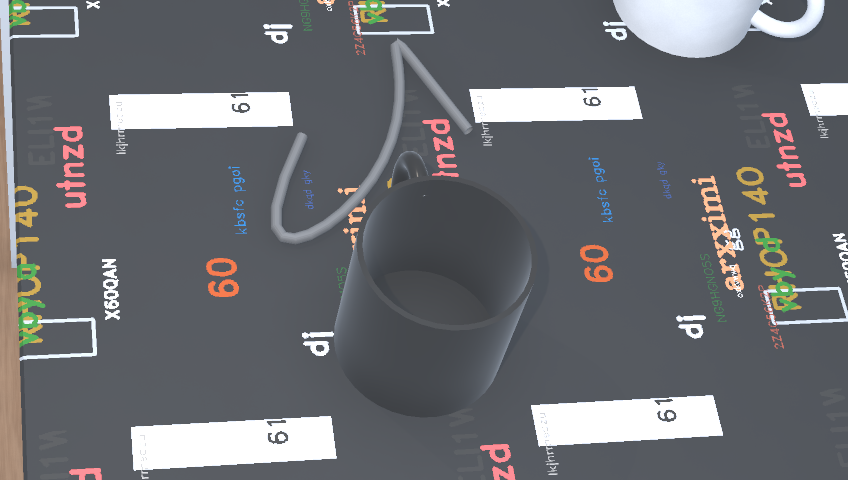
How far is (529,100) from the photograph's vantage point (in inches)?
42.82

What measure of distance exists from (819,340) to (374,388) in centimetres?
26.2

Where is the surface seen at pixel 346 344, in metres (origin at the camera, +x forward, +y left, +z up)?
(0.948, 0.040, -0.054)

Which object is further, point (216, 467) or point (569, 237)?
point (569, 237)

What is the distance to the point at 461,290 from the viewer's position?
1.002 m

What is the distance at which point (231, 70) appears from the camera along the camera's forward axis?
3.488 feet

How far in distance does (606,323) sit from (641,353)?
2.6 centimetres

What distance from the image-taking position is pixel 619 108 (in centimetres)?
109.6

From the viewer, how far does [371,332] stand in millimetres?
913

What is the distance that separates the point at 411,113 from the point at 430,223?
0.401 feet

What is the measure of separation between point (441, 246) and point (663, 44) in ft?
0.760

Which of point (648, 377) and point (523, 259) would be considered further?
point (648, 377)

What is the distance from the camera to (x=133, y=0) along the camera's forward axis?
3.541 ft

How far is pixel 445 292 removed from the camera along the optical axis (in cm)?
99.9

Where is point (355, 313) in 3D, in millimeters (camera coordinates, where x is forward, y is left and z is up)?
(921, 35, -37)

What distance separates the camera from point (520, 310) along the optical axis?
91.0cm

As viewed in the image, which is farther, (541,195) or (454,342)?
(541,195)

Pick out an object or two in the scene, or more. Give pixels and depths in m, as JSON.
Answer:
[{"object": "mug", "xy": [435, 277], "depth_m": 1.004}]
